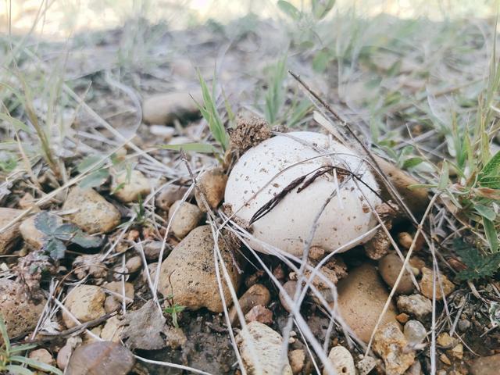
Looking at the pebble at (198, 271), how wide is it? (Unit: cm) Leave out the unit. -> 2.9
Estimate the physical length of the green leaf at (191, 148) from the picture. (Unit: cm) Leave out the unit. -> 2.5
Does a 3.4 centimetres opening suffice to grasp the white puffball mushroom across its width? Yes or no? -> No.
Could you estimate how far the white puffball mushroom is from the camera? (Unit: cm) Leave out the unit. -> 19.5
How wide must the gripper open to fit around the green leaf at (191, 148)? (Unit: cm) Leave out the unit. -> 0.3
